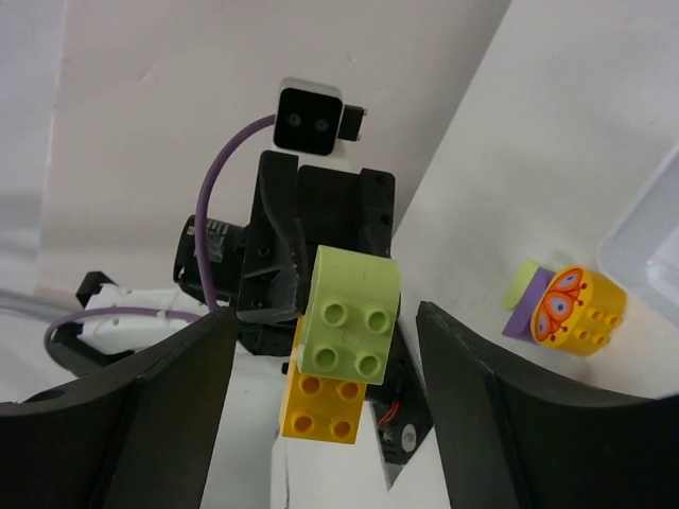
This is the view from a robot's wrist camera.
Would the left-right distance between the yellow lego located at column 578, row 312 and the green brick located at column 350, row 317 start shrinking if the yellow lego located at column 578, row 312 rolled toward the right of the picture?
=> no
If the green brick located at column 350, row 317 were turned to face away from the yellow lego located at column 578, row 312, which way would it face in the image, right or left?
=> left
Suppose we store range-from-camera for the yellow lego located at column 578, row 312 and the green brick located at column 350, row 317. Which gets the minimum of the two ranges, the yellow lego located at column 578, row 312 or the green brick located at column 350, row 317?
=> the green brick
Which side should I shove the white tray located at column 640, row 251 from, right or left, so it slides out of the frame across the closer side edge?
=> left
